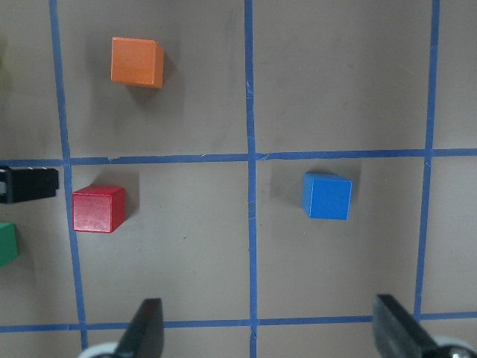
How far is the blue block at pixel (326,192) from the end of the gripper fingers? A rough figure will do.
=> 28 centimeters
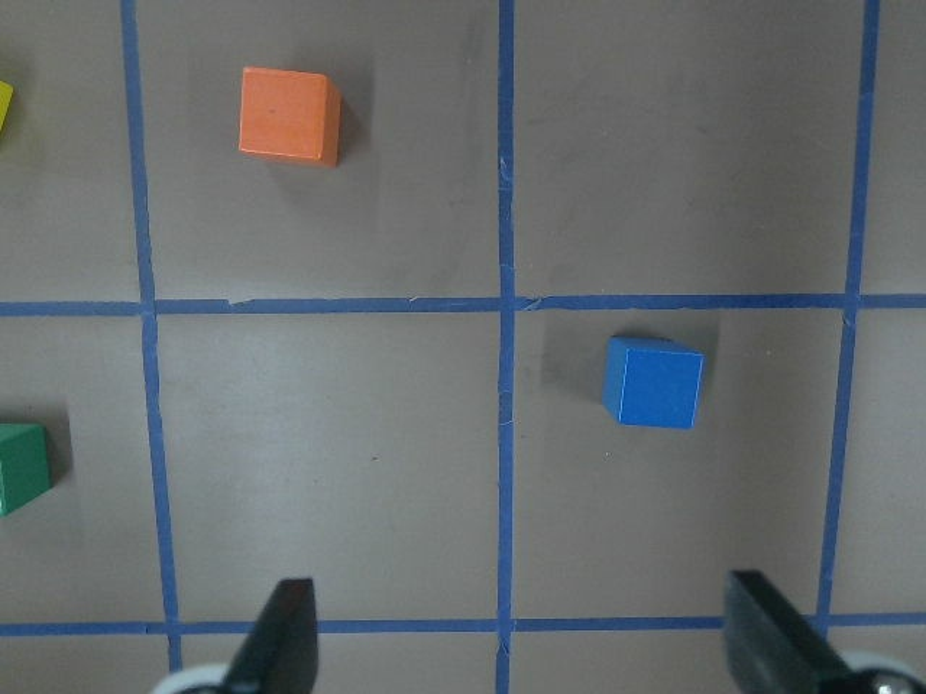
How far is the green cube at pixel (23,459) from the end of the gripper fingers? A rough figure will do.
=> 43 centimeters
